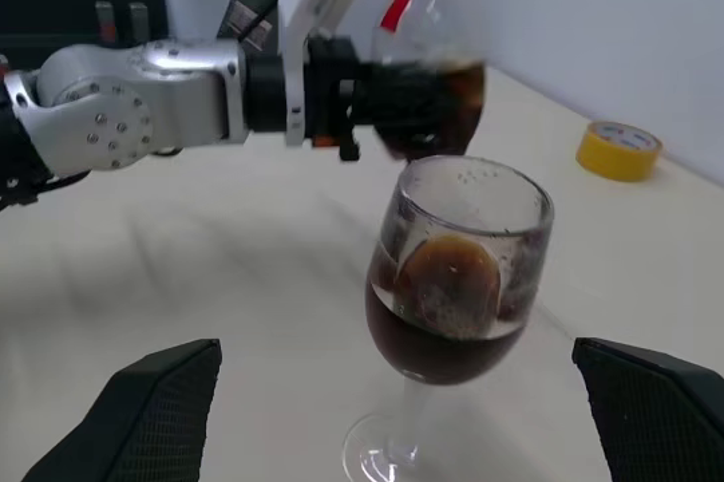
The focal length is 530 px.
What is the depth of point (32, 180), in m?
0.305
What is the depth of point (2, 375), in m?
0.329
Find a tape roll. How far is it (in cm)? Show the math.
Position in the image: (620, 151)
Edge pixels: (584, 139), (654, 165)
Size in pixels = √((654 − 584)² + (165 − 139)²) = 75 px
Real size ≈ 9.0 cm
Depth = focal length × real size ÷ size in pixels = 530 × 9.0 ÷ 75 = 63.6 cm
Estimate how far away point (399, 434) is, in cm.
31.1
